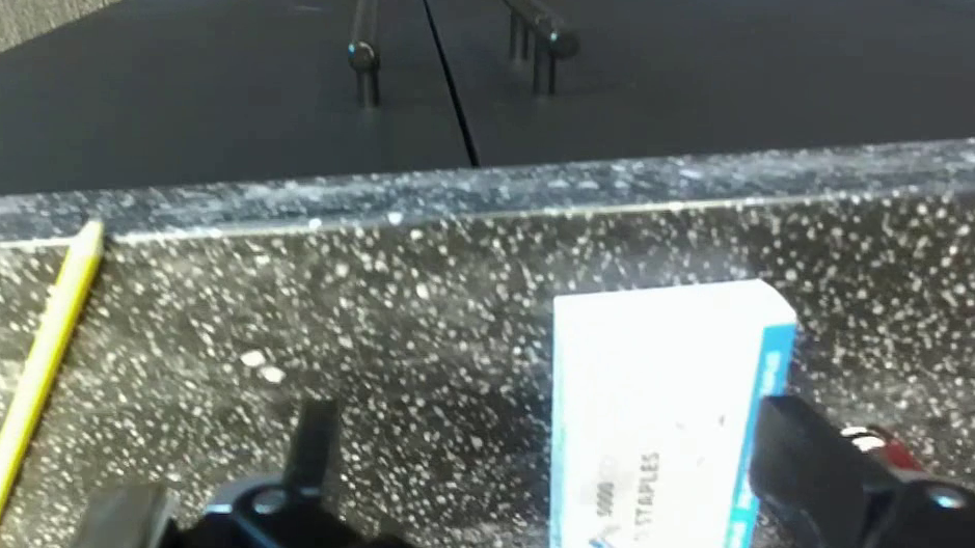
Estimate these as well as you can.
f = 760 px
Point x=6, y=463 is 0.000 meters above the countertop.
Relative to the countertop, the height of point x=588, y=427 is 0.016 meters.
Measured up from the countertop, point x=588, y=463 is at 0.016 meters.
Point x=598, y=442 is 0.016 meters above the countertop.
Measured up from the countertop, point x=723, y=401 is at 0.018 meters.
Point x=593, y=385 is 0.015 meters above the countertop.
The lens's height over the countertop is 0.183 meters.
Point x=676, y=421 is 0.017 meters above the countertop.
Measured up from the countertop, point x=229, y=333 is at 0.000 meters.
